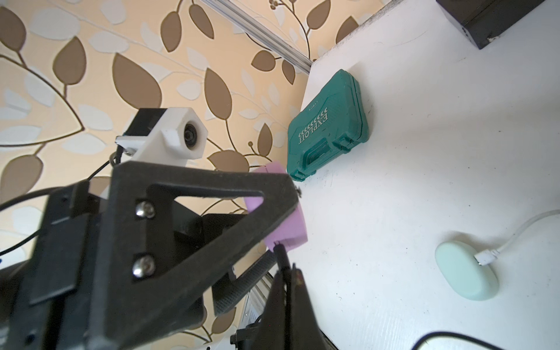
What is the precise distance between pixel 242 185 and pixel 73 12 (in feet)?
2.36

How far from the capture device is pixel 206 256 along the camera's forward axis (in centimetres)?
8.2

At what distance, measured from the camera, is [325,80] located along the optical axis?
2.067 feet

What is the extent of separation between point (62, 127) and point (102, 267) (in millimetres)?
613

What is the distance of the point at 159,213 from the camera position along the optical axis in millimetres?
89

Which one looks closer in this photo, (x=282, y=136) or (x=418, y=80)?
(x=418, y=80)

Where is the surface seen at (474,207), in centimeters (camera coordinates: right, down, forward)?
(23.1, 4.1, 23.9)

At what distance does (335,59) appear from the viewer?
24.01 inches

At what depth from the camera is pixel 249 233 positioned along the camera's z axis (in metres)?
0.09

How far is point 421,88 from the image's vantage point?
1.113ft

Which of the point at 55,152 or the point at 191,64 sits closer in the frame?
the point at 55,152

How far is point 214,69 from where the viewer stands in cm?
64.0

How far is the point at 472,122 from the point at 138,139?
38.9 cm

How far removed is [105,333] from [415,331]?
0.33 meters

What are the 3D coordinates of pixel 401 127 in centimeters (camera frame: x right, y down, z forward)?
(20.9, -7.4, 35.1)

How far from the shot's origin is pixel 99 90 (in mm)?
496

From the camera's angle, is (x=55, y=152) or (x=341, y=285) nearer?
(x=341, y=285)

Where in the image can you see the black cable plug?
[280,253]
